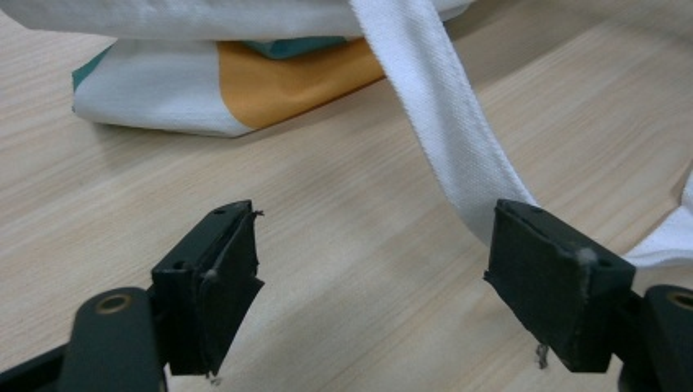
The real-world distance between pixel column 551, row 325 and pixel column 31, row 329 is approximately 6.4 inches.
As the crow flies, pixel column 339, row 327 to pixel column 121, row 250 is 3.6 inches.
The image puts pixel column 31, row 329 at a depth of 4.9 inches.
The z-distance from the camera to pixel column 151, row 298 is 2.7 inches.
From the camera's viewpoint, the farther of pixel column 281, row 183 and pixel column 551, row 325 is pixel column 281, row 183.
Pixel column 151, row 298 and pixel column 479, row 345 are 4.3 inches apart.
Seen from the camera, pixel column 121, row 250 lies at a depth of 5.5 inches.
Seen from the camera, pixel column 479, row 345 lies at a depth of 5.0 inches.
